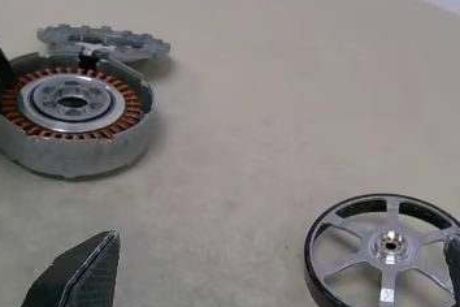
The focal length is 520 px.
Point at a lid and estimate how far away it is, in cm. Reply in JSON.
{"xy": [103, 39], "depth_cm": 36.2}
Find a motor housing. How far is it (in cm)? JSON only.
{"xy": [69, 115], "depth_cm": 28.5}
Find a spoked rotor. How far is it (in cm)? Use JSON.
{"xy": [387, 266], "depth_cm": 23.7}
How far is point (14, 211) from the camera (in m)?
0.253
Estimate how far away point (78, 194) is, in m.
0.271
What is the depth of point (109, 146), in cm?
27.1
